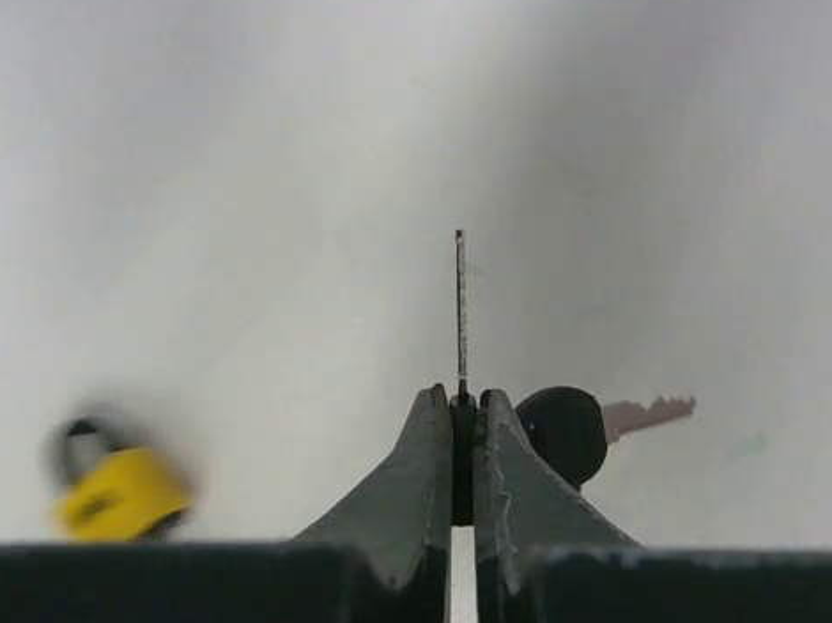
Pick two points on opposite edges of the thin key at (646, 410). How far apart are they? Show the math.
Actual size ~ 3.7 cm
Endpoints: (604, 425), (692, 396)
Size in the image = sqrt((692 - 604)**2 + (425 - 396)**2) = 93 px
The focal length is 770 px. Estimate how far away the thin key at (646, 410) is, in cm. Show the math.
Distance from the camera = focal length * actual size / size in the image = 770 * 3.7 / 93 = 30.6 cm
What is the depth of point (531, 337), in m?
0.319
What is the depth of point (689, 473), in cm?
31.0
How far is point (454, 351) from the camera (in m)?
0.322
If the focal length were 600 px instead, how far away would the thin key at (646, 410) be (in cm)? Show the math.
Distance from the camera = focal length * actual size / size in the image = 600 * 3.7 / 93 = 23.9 cm
